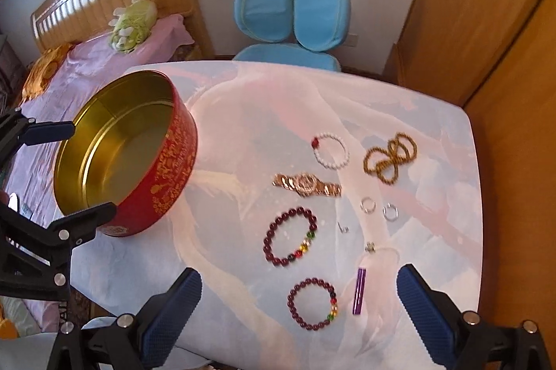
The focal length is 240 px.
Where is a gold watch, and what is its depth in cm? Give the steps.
Pixel: (307, 183)
Opposite edges: (274, 185), (339, 185)
Apparent span = 339 - 274 = 65 px
True span ≈ 8.7 cm
Depth = focal length · true span / apparent span = 240 · 8.7 / 65 = 32.1 cm
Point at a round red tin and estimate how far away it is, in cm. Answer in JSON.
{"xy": [157, 173], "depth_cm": 24.7}
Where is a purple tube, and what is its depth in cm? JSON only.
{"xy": [360, 292], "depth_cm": 27.4}
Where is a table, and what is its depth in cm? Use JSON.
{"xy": [236, 332], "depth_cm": 25.6}
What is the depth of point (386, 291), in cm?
27.7
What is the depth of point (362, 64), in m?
1.21
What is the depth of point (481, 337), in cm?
5.3
